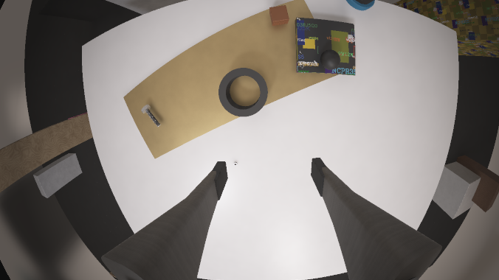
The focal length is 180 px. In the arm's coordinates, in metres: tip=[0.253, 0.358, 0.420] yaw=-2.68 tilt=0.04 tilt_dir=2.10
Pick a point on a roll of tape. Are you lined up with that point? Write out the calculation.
Roll of tape: at (228, 98)
Going straight down, the gripper lands at: (266, 103)
Offset right in the picture ≈ -0.087 m
Offset up in the picture ≈ 0.021 m
Picture right, in the arm's axes = (cos(yaw), sin(yaw)) = (cos(-2.68), sin(-2.68)) = (-0.895, -0.445)
Picture up, in the arm's axes = (-sin(yaw), cos(yaw)) = (0.445, -0.895)
Move = offset right × picture right + offset up × picture up = -0.087 × (-0.895, -0.445) + 0.021 × (0.445, -0.895) = (0.087, 0.020) m
New position = tip + move = (0.253, 0.358) + (0.087, 0.020) = (0.340, 0.378) m
Length of the move = √(0.087² + 0.020²) = 0.089 m
Lined up (within 0.02 m)? 0.089 ≥ 0.02, so no
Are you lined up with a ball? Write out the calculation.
Ball: at (330, 60)
Going straight down, the gripper lands at: (266, 103)
Offset right in the picture ≈ 0.138 m
Offset up in the picture ≈ 0.100 m
Picture right, in the arm's axes = (cos(yaw), sin(yaw)) = (cos(-2.68), sin(-2.68)) = (-0.895, -0.445)
Picture up, in the arm's axes = (-sin(yaw), cos(yaw)) = (0.445, -0.895)
Move = offset right × picture right + offset up × picture up = 0.138 × (-0.895, -0.445) + 0.100 × (0.445, -0.895) = (-0.079, -0.151) m
New position = tip + move = (0.253, 0.358) + (-0.079, -0.151) = (0.174, 0.207) m
Length of the move = √((-0.079)² + (-0.151)²) = 0.170 m
Lined up (within 0.02 m)? 0.170 ≥ 0.02, so no
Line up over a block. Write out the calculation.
Block: at (279, 15)
Going straight down, the gripper lands at: (266, 103)
Offset right in the picture ≈ 0.038 m
Offset up in the picture ≈ 0.209 m
Picture right, in the arm's axes = (cos(yaw), sin(yaw)) = (cos(-2.68), sin(-2.68)) = (-0.895, -0.445)
Picture up, in the arm's axes = (-sin(yaw), cos(yaw)) = (0.445, -0.895)
Move = offset right × picture right + offset up × picture up = 0.038 × (-0.895, -0.445) + 0.209 × (0.445, -0.895) = (0.059, -0.204) m
New position = tip + move = (0.253, 0.358) + (0.059, -0.204) = (0.312, 0.154) m
Length of the move = √(0.059² + (-0.204)²) = 0.212 m
Already lined up (within 0.02 m)? 0.212 ≥ 0.02, so no
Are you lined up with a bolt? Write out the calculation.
Bolt: at (150, 114)
Going straight down, the gripper lands at: (266, 103)
Offset right in the picture ≈ -0.318 m
Offset up in the picture ≈ -0.002 m
Picture right, in the arm's axes = (cos(yaw), sin(yaw)) = (cos(-2.68), sin(-2.68)) = (-0.895, -0.445)
Picture up, in the arm's axes = (-sin(yaw), cos(yaw)) = (0.445, -0.895)
Move = offset right × picture right + offset up × picture up = -0.318 × (-0.895, -0.445) + (-0.002) × (0.445, -0.895) = (0.284, 0.143) m
New position = tip + move = (0.253, 0.358) + (0.284, 0.143) = (0.537, 0.501) m
Length of the move = √(0.284² + 0.143²) = 0.318 m
Lined up (within 0.02 m)? 0.318 ≥ 0.02, so no
